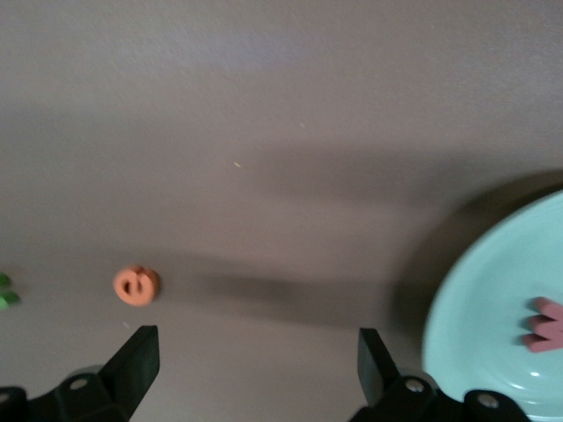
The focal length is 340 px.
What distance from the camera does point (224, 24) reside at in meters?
0.177

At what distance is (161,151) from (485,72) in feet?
0.598

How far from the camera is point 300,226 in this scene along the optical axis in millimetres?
208

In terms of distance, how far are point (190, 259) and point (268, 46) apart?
0.136m

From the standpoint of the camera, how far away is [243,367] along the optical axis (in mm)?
243

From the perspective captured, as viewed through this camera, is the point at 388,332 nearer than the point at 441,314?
No

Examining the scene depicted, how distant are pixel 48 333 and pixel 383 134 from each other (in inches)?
10.52

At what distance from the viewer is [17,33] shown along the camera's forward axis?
185mm

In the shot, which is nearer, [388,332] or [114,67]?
[114,67]

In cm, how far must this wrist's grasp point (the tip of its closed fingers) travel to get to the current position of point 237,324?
7.3

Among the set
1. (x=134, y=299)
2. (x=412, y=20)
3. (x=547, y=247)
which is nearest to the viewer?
(x=412, y=20)

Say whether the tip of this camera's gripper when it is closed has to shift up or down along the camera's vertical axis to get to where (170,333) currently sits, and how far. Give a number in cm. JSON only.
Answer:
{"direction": "down", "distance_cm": 2.5}

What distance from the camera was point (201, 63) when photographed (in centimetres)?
18.3

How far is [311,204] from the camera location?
8.00 inches

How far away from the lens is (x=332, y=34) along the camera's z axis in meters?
0.175

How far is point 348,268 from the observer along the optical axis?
0.702 ft

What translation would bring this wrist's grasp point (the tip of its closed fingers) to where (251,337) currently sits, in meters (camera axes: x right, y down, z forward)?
(-0.012, 0.026, 0.070)

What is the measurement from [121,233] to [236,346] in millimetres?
109

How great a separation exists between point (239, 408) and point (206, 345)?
6.0 centimetres

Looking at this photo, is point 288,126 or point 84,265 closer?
point 288,126

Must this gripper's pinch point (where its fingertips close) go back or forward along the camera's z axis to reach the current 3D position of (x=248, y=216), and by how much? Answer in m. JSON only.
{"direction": "forward", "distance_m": 0.044}

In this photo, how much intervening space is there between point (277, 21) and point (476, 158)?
13.1 cm

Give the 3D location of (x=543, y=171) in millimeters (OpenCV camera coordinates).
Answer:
(145, -23, 188)

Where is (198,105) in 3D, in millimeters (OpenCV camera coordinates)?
(-48, -60, 190)

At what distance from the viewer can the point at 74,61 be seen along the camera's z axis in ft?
0.614

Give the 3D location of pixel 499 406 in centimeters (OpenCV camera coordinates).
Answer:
(5.9, 5.3, 9.2)

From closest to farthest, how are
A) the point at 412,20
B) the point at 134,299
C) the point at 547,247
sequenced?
the point at 412,20
the point at 547,247
the point at 134,299
